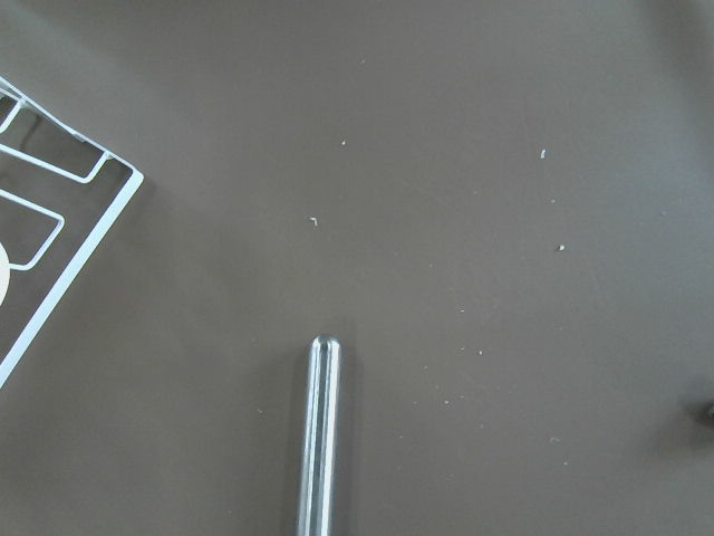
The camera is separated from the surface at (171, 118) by 39 cm.
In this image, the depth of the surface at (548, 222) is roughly 37 cm.
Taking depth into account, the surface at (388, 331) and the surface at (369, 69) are 20 cm apart.
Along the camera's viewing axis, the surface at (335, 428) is 35 cm out.
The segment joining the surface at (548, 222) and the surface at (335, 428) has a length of 21 cm.
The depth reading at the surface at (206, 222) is 37 cm.
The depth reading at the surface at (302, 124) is 39 cm.
